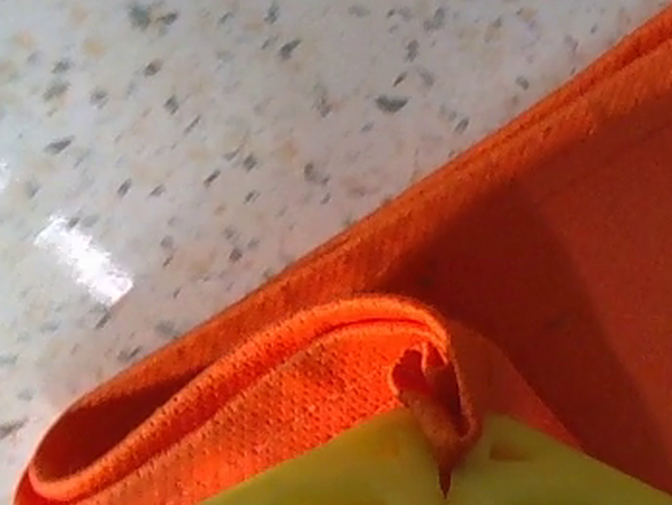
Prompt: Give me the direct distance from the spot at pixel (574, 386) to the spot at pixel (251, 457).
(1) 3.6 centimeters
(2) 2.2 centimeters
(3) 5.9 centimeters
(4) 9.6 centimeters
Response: (3)

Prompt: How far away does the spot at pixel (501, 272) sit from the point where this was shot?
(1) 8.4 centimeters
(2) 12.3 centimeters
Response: (2)

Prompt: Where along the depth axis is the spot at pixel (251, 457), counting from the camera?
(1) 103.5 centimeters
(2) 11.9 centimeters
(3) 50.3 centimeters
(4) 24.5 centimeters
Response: (2)

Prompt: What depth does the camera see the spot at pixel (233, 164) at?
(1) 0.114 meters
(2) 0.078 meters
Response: (1)

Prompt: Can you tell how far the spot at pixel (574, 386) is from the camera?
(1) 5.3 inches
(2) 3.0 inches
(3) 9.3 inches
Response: (1)

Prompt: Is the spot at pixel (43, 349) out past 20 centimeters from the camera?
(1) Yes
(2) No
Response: (2)

